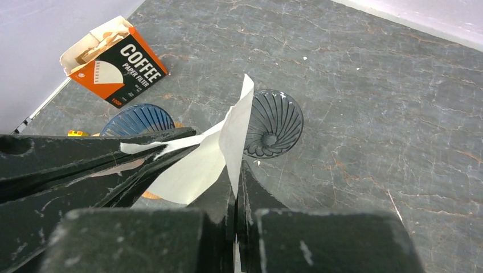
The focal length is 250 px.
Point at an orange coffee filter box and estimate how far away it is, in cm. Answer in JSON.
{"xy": [111, 62], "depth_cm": 44.3}
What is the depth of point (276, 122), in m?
0.406
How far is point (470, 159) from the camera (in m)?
0.357
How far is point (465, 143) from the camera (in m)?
0.365
